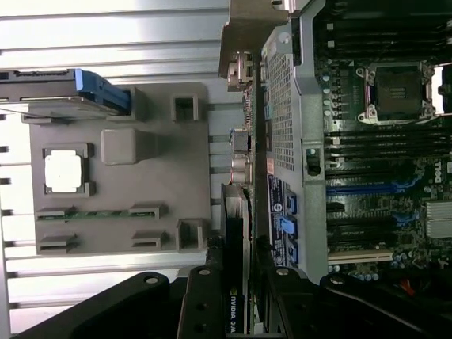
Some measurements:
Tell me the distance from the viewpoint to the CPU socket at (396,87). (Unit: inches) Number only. 14.9
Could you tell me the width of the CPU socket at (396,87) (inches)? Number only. 3.2
